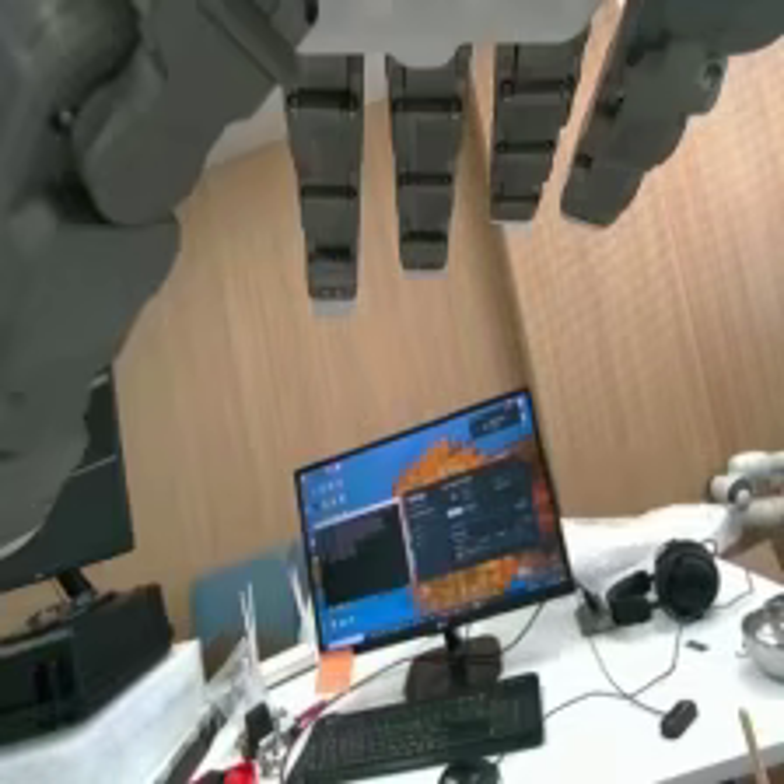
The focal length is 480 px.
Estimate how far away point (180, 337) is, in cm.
293.4
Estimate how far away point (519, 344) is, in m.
2.752
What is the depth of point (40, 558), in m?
1.115
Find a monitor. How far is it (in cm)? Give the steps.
Pixel: (453, 519)
Edges: (311, 555), (555, 492)
Size in pixels = √((555 - 311)² + (555 - 492)²) = 252 px
Actual size ≈ 53.7 cm
Depth = focal length × actual size / size in pixels = 480 × 53.7 / 252 = 102.3 cm
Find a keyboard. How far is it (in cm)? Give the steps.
Pixel: (505, 715)
Edges: (301, 758), (541, 708)
Size in pixels = √((541 - 301)² + (758 - 708)²) = 245 px
Actual size ≈ 43.5 cm
Depth = focal length × actual size / size in pixels = 480 × 43.5 / 245 = 85.2 cm
